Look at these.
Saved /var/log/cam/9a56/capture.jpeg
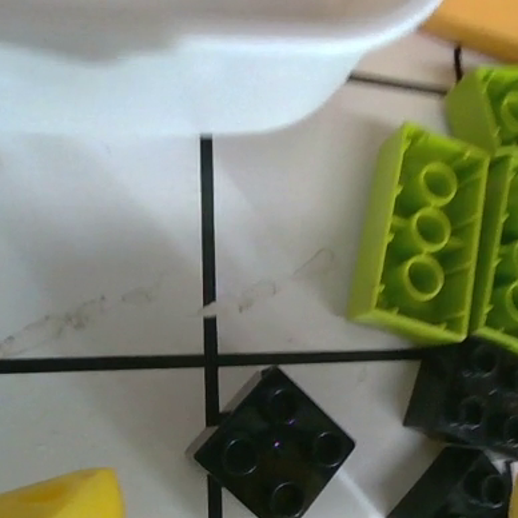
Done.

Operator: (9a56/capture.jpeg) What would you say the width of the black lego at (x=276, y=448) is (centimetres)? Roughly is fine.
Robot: Around 3 cm
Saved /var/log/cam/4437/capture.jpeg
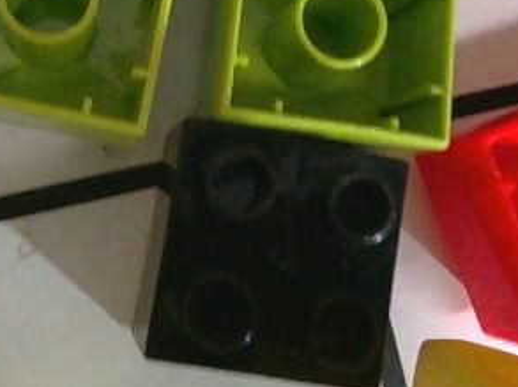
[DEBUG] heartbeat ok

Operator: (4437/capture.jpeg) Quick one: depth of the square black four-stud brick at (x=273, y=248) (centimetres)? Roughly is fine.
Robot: Around 9 cm
